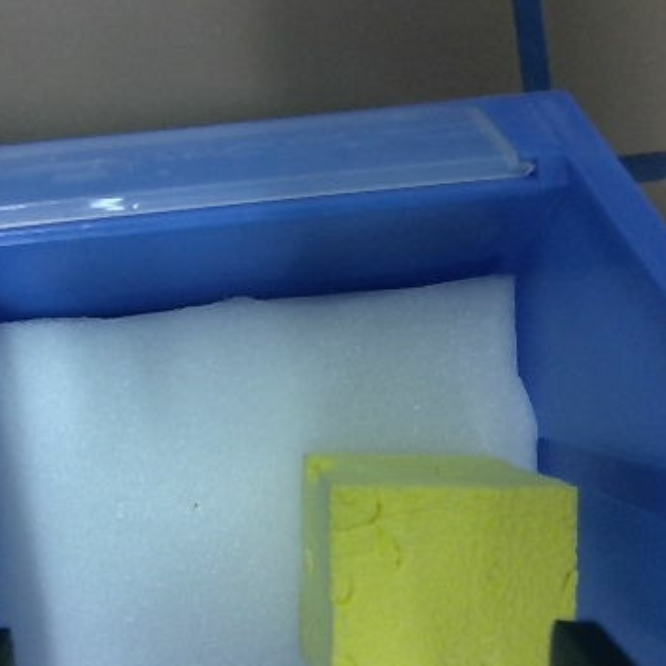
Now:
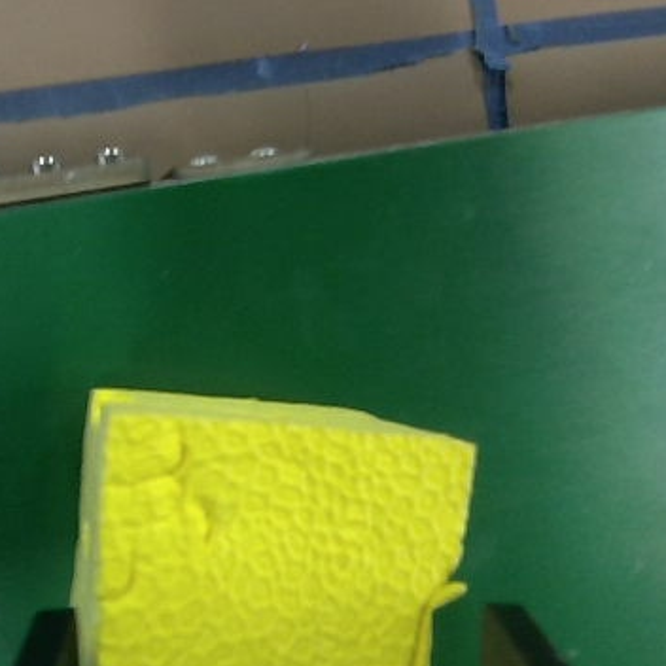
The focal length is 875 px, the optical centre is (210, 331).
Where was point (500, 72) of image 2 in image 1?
out of view
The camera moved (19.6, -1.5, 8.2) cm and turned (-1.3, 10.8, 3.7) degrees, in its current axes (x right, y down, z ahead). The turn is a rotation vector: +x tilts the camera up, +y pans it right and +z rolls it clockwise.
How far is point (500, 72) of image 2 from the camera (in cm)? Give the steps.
Match in image 1: out of view, so can't triangulate
Depth ≈ 28.1 cm
